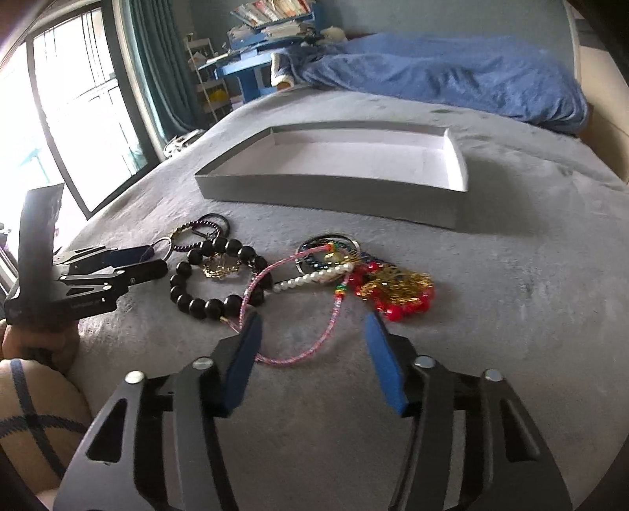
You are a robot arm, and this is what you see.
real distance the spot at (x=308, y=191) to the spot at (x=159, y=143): 2092 millimetres
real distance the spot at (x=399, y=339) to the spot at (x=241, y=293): 115 millimetres
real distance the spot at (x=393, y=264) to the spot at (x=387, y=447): 116 millimetres
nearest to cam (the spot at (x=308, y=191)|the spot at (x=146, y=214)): the spot at (x=308, y=191)
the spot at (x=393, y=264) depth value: 161 millimetres
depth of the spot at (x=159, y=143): 1585 millimetres
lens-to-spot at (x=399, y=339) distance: 89 millimetres
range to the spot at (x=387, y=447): 82 millimetres
